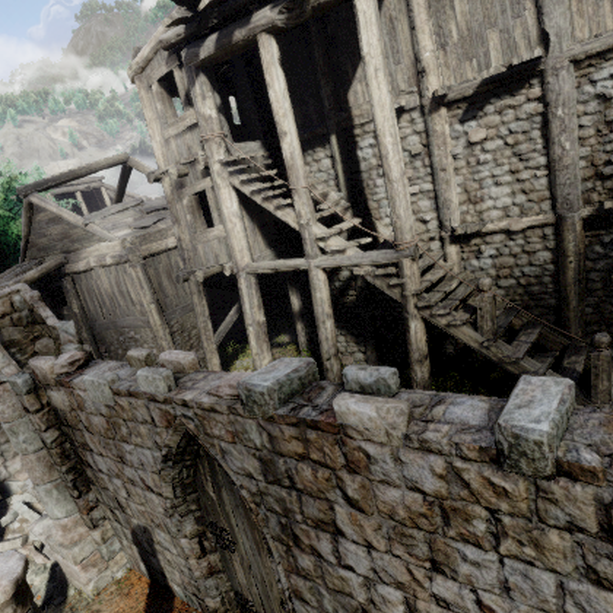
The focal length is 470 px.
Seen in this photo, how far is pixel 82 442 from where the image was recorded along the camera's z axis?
25.0ft

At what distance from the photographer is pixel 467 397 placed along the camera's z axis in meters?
3.99

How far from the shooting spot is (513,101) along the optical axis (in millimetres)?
10068

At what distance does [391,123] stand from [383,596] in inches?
317

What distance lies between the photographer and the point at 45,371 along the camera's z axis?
7345 millimetres

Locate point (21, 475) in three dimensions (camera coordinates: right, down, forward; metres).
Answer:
(-7.63, 4.52, 11.75)

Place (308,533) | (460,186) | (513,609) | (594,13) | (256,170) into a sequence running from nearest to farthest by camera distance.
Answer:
(513,609) → (308,533) → (594,13) → (460,186) → (256,170)

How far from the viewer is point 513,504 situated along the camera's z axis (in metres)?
3.30

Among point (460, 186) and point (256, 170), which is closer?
point (460, 186)

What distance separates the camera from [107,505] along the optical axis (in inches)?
319

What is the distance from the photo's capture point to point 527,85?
9854 millimetres

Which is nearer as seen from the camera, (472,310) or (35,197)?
(472,310)

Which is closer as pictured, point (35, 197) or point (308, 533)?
point (308, 533)

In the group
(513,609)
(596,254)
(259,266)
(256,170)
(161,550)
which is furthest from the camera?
(256,170)

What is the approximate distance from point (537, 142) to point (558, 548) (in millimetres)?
8891

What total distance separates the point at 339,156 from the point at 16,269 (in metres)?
17.4

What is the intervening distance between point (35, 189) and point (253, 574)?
1774 centimetres

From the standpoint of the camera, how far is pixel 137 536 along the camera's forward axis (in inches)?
306

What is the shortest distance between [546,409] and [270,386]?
2.39 meters

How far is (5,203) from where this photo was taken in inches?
1125

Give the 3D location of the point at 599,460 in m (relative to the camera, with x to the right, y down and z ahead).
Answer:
(1.82, 0.98, 2.90)

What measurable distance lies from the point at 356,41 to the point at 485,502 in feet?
35.7

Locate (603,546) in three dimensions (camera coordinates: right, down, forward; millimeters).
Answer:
(1932, 1578, 2963)
